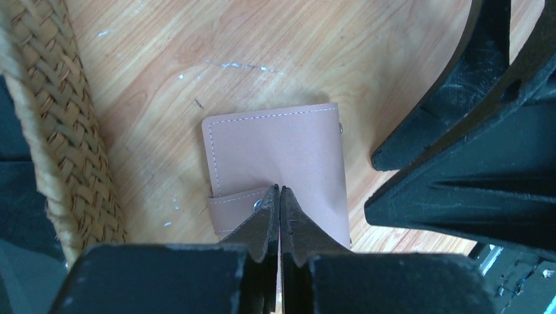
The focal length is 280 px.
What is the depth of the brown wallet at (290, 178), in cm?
17.4
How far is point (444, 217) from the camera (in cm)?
12.6
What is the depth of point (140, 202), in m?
0.154
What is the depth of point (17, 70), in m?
0.083
